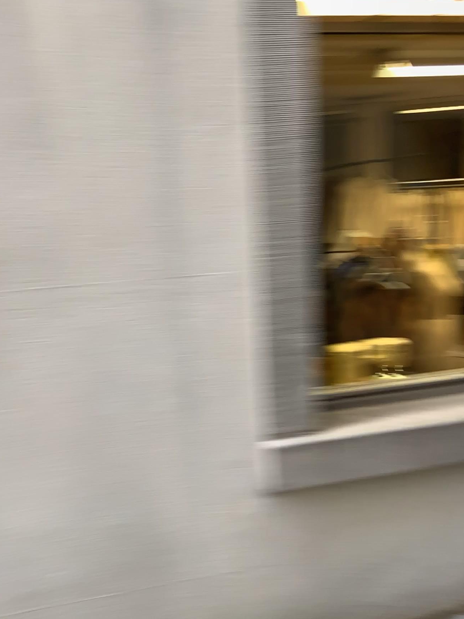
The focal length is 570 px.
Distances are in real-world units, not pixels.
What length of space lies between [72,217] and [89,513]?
0.76 meters

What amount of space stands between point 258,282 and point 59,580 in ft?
3.07

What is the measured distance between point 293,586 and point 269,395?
61 cm

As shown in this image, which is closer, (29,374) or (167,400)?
(29,374)

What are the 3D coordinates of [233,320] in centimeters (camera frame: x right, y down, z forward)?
(1, 3, 149)

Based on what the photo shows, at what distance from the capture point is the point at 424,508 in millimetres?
1801

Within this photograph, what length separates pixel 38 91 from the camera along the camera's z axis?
1.26 metres

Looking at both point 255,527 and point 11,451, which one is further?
point 255,527

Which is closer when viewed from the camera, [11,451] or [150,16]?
[150,16]

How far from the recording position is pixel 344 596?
1779mm

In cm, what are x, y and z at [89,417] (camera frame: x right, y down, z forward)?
(-36, 27, 145)

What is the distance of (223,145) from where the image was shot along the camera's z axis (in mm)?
1388

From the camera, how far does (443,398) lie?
5.97 ft

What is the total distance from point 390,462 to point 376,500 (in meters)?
0.14

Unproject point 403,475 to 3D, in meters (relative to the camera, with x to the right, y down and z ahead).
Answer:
(0.52, 0.51, 1.76)

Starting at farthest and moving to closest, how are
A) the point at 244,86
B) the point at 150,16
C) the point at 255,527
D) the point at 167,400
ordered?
the point at 255,527, the point at 167,400, the point at 244,86, the point at 150,16

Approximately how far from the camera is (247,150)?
1409 millimetres

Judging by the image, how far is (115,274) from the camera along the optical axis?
4.55 ft

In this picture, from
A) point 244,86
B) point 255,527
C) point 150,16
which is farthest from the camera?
point 255,527

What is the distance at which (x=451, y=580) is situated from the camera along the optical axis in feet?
6.20

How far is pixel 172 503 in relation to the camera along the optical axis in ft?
5.10

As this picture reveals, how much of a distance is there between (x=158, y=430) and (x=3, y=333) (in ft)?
1.50

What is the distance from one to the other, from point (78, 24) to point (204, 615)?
158 centimetres
